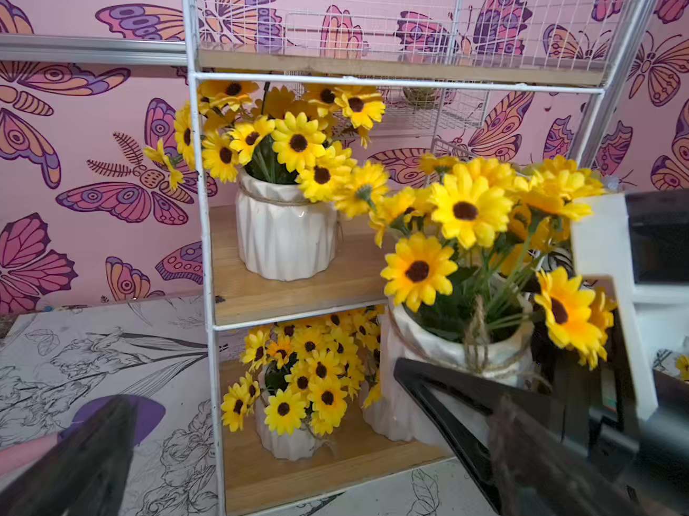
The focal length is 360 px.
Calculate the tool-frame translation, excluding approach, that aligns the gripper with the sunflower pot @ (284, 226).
left by 2.2 cm / down by 4.5 cm
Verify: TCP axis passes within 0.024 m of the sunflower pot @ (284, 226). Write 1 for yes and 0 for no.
0
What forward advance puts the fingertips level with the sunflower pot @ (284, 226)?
~18.3 cm
